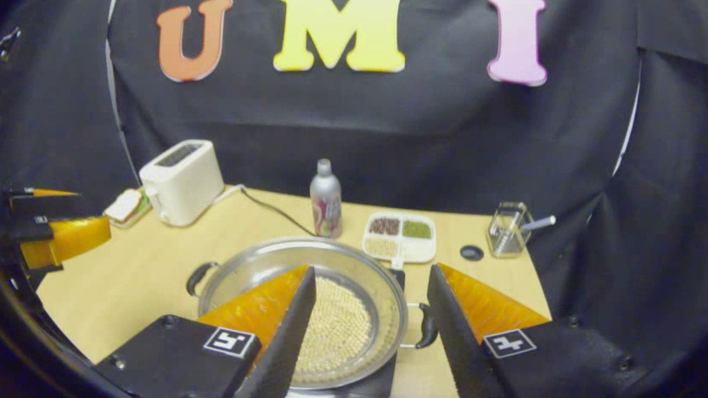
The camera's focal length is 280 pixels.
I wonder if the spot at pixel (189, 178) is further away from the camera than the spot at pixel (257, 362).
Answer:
yes
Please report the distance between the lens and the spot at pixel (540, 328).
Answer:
2.8 inches from the camera.
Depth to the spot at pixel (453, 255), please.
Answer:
22.1 inches from the camera.
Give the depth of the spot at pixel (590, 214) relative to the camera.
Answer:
27.9 inches or so.
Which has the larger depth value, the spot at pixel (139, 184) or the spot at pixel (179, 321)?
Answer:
The farther one is the spot at pixel (139, 184).
